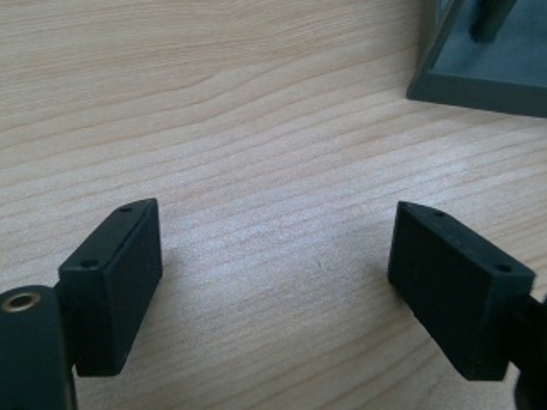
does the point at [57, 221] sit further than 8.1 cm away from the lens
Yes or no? Yes
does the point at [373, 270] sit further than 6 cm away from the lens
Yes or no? Yes
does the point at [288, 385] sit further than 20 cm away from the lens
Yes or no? No
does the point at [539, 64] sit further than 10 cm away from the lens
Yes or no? Yes
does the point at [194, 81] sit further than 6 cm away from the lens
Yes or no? Yes
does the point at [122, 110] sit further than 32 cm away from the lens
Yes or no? No
